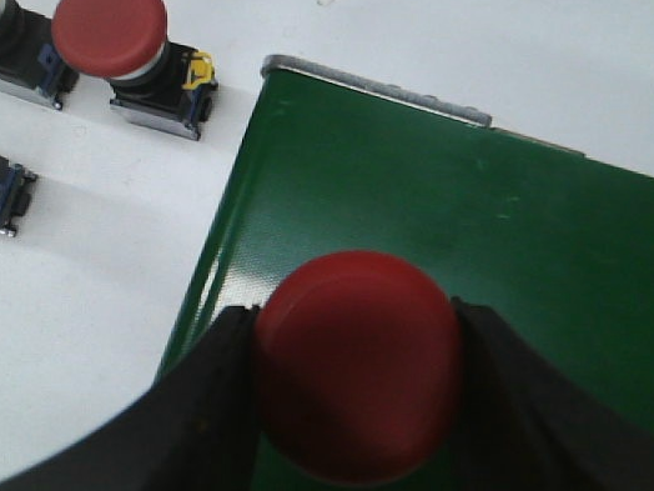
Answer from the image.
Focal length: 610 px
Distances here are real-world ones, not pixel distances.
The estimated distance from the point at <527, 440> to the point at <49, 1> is 293 millimetres.
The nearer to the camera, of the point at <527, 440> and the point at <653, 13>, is the point at <527, 440>.
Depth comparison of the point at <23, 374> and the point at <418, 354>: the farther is the point at <23, 374>.
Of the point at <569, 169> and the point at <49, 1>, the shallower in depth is the point at <569, 169>.
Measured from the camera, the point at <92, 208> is 272 millimetres away.
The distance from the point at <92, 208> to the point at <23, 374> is 73 millimetres.
